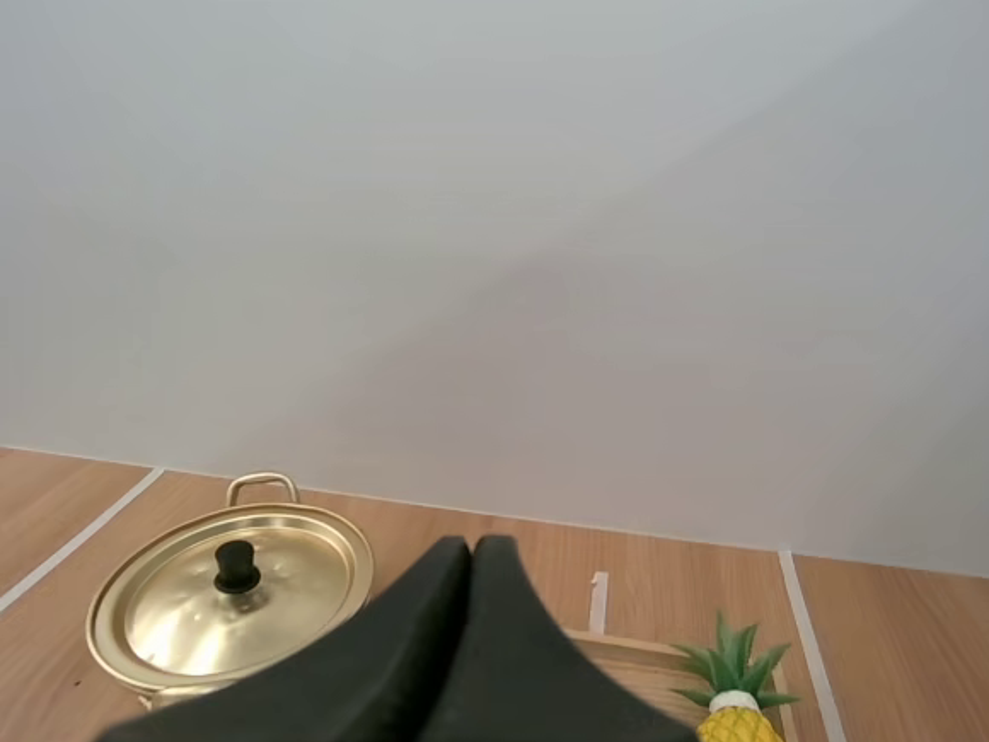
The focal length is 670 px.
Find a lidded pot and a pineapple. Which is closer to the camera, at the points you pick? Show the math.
Lidded pot: pixel (231, 592), depth: about 42.0 cm
Pineapple: pixel (742, 727), depth: about 36.7 cm
Depths: 36.7 < 42.0
Answer: pineapple
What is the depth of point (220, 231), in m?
0.542
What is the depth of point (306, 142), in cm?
50.0
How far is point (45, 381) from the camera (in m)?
0.639
